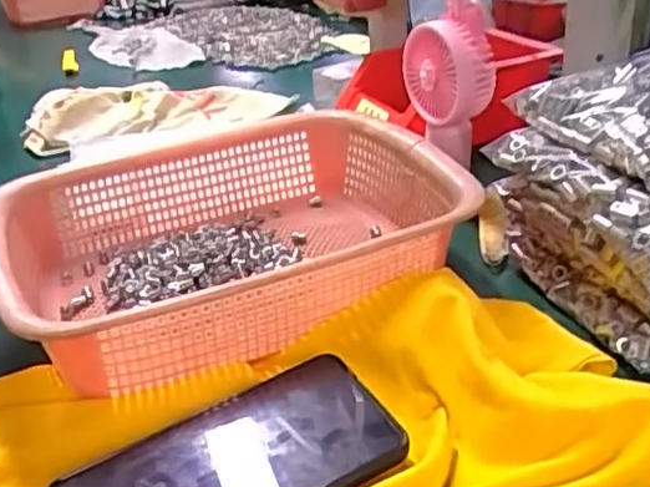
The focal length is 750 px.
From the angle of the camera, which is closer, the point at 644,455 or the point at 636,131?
the point at 644,455

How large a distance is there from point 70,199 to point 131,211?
0.047 metres

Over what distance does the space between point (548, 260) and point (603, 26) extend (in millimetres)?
152

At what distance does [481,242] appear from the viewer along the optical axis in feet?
1.799

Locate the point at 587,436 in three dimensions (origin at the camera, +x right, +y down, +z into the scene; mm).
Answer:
(123, 91, 355)

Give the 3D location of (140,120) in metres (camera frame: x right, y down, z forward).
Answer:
(-0.197, -0.131, 0.787)

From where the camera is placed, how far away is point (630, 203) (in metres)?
0.389

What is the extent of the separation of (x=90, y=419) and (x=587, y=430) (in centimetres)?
25.3

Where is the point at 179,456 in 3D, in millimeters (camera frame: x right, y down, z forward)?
(-70, 103, 359)

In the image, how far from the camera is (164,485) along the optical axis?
1.139 feet

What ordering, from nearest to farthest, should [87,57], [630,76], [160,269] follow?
[630,76] → [160,269] → [87,57]

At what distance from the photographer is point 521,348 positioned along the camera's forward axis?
44.5 cm

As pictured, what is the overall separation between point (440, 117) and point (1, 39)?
118.1 cm

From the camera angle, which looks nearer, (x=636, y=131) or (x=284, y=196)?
(x=636, y=131)

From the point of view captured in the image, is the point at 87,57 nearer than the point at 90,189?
No

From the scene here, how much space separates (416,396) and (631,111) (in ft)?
0.634

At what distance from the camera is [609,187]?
1.304 feet

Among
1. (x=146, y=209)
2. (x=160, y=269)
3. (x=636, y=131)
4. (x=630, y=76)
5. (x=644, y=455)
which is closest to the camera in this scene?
(x=644, y=455)

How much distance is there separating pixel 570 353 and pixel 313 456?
16.9 centimetres

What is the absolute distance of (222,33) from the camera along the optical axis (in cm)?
118.4

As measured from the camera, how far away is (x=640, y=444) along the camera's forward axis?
1.158ft

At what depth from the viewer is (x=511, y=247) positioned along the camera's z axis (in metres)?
0.521

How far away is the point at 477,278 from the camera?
521 mm
